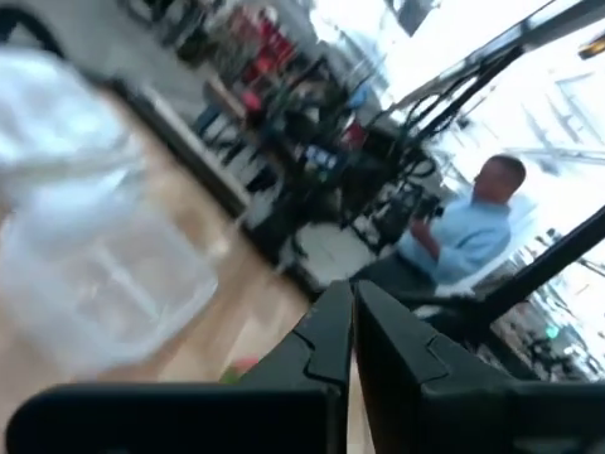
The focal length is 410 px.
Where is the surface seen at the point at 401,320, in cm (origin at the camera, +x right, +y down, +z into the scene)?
(1.9, 1.8, 7.9)

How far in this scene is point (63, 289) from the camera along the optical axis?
1.065 ft

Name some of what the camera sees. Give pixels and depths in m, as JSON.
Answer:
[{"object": "tupperware", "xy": [105, 284], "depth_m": 0.365}]

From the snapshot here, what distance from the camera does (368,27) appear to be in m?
3.533

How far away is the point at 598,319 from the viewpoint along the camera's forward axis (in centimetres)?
338.2

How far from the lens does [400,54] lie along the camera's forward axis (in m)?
3.531

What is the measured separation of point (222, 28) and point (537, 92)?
110.87 inches

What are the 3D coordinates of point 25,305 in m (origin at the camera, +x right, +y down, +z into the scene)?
(-0.191, 0.054, 0.288)

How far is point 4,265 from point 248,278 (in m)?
0.346

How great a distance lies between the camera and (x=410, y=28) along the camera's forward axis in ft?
11.485

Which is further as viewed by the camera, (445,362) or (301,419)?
(445,362)

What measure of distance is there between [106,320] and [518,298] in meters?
0.644

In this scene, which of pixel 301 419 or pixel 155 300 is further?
pixel 155 300

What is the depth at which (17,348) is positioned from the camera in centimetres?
26.3

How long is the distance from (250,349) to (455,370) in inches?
17.27

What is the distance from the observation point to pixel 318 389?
0.035 meters

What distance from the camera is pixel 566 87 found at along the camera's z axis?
11.259 feet

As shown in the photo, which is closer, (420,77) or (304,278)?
(304,278)
